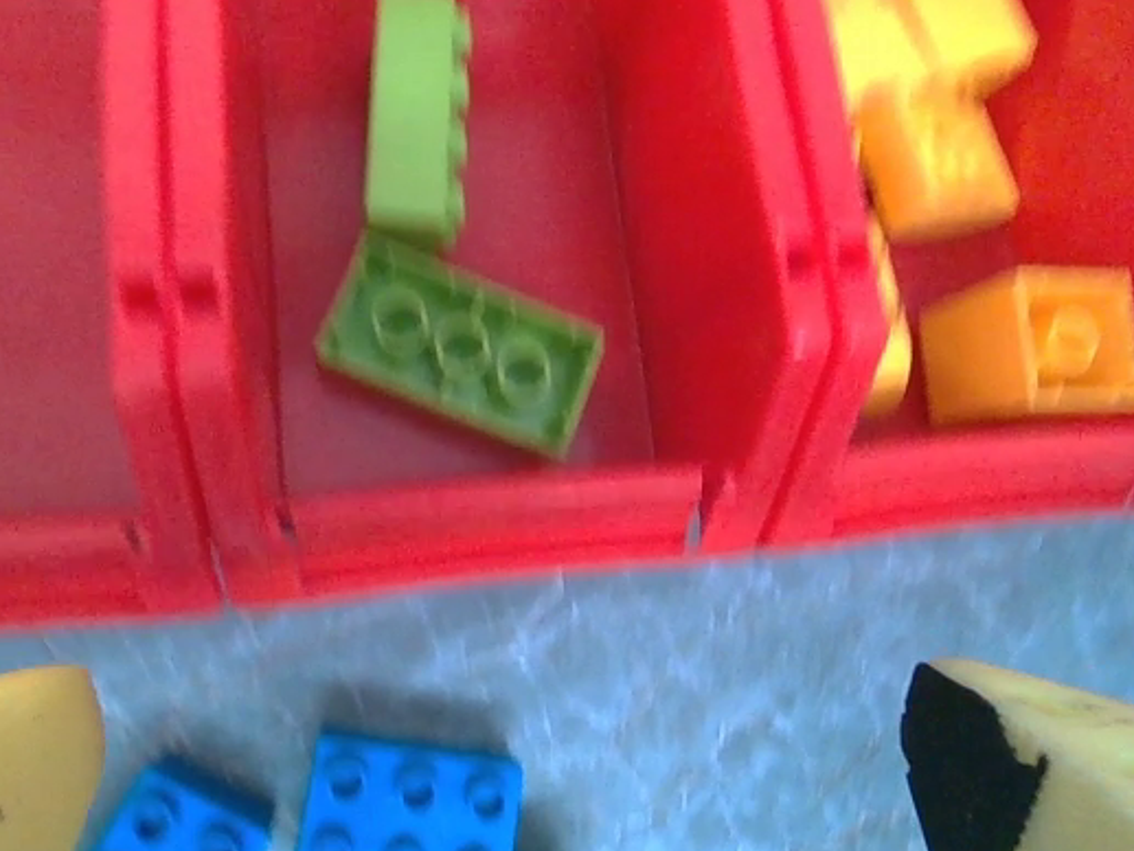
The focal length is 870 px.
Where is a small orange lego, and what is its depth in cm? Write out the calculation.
Position in the image: (1034, 343)
Edges: (1028, 266), (1036, 415)
Size in the image = sqrt((1036 - 1028)**2 + (415 - 266)**2) = 149 px
Physical size ~ 3.7 cm
Depth = focal length * physical size / size in the image = 870 * 3.7 / 149 = 21.6 cm
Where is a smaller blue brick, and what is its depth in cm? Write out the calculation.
Position in the image: (411, 821)
Edges: (305, 810), (515, 843)
Size in the image = sqrt((515 - 305)**2 + (843 - 810)**2) = 213 px
Physical size ~ 4.8 cm
Depth = focal length * physical size / size in the image = 870 * 4.8 / 213 = 19.6 cm
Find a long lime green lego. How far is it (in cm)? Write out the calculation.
Position in the image: (426, 332)
Edges: (338, 294), (586, 399)
Size in the image = sqrt((586 - 338)**2 + (399 - 294)**2) = 269 px
Physical size ~ 6.4 cm
Depth = focal length * physical size / size in the image = 870 * 6.4 / 269 = 20.7 cm
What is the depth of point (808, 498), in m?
0.191
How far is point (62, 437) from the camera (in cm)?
21.4
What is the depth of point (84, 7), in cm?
23.4
